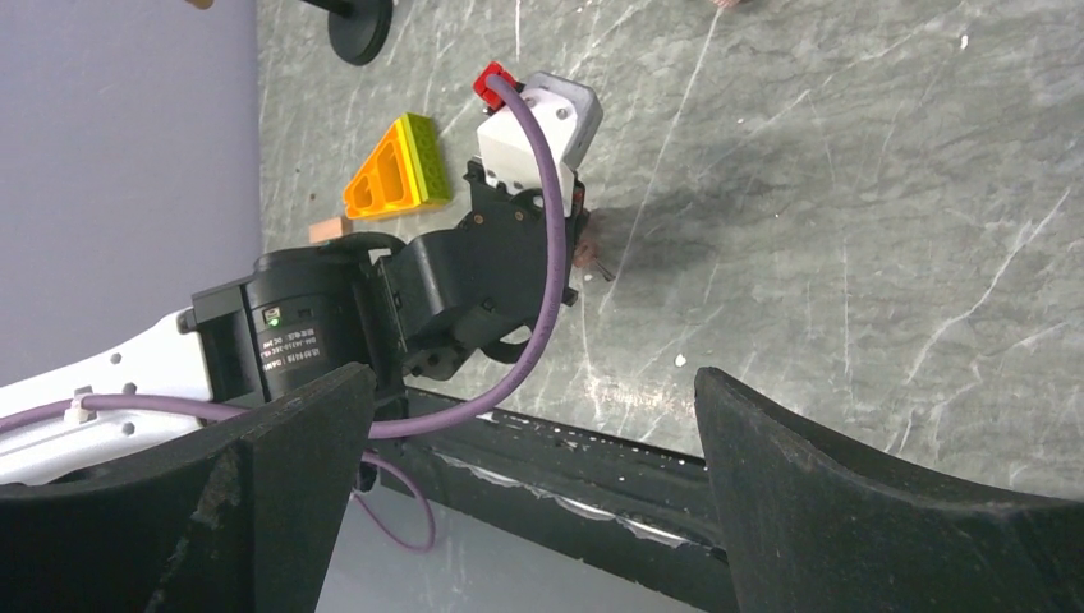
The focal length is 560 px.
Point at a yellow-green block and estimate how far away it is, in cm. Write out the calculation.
Location: (423, 160)
Edge pixels: (414, 114), (437, 203)
Size in the image = sqrt((437 - 414)^2 + (203 - 114)^2) = 92 px
True size ≈ 9.9 cm
Depth = focal length * true size / size in the image = 560 * 9.9 / 92 = 60.3 cm
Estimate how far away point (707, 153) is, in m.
0.410
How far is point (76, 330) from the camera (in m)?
0.695
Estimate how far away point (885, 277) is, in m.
0.346
